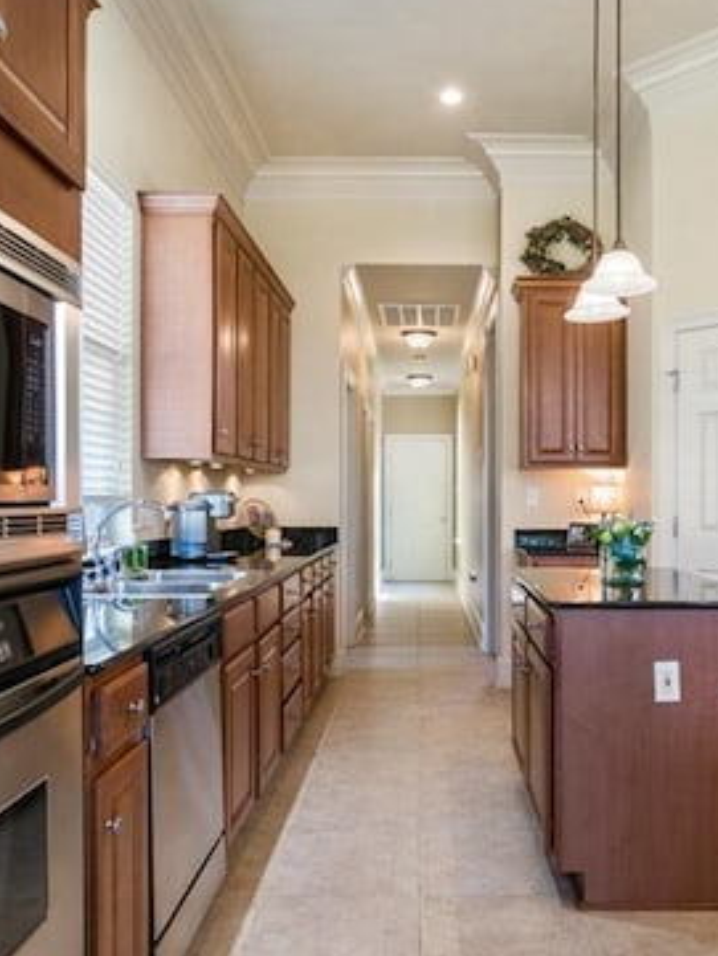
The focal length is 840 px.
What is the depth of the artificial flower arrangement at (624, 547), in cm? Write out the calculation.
Endpoints: (624, 516), (624, 585)
Real size: about 24.7 cm
Size in pixels = 585 - 516 = 69 px
Distance = focal length * real size / size in pixels = 840 * 24.7 / 69 = 300.7 cm
